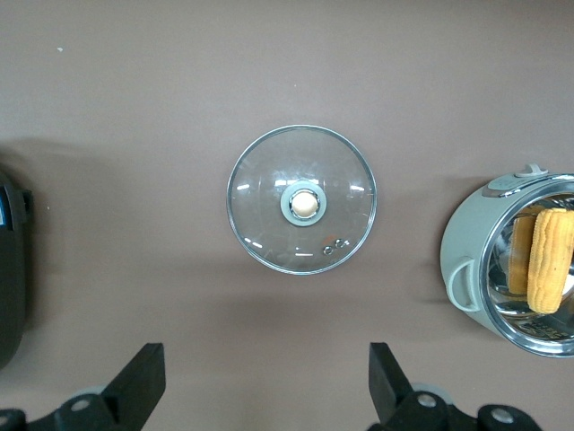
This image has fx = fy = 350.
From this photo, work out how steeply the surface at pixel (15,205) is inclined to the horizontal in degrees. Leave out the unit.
84

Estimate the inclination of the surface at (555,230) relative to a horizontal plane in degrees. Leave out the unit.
27

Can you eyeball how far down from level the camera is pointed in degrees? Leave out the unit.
84

